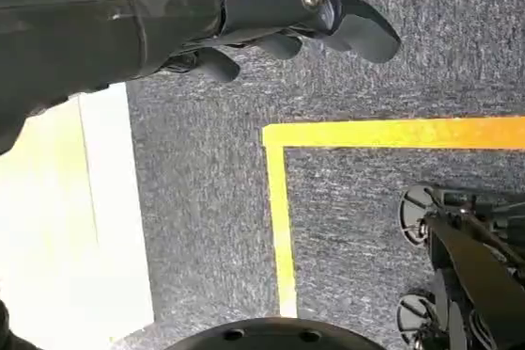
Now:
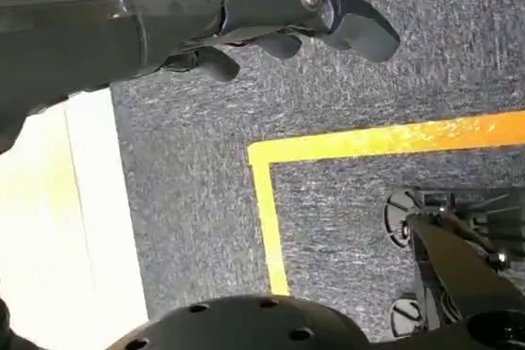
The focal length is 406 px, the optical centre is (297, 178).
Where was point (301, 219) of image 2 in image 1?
[312, 206]
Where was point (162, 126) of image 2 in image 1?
[175, 99]
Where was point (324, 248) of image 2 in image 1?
[334, 237]
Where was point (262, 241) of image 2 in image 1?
[271, 224]
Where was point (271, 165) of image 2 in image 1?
[286, 148]
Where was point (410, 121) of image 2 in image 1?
[436, 116]
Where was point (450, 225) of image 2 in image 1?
[469, 227]
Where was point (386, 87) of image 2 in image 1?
[413, 78]
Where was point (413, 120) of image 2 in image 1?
[439, 115]
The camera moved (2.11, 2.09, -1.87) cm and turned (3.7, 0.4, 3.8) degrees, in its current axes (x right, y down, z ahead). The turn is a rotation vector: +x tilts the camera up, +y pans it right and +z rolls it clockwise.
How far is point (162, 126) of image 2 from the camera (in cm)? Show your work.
Match in image 1: (175, 99)
Lens distortion: small
With the camera's turn undone = (175, 99) rotated by (-3.7, -0.4, -3.8) degrees = (169, 134)
Parallax in y = 134 − 126 = 8 px, too small to triangulate
Depth ≈ 92.0 cm
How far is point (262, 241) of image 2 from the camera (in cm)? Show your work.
Match in image 1: (271, 224)
Lens distortion: small
With the camera's turn undone = (271, 224) rotated by (-3.7, -0.4, -3.8) degrees = (272, 253)
Parallax in y = 253 − 241 = 12 px
Pixels from centre = 253 − 178 = 75 px
Depth = (focal length × move down − pixels from centre × move ahead) ÷ parallax = (406 × 2.09 − 75 × (-1.87)) ÷ 12 = (848.54 − (-140.25)) ÷ 12 = 988.79 ÷ 12 = 82.4 cm
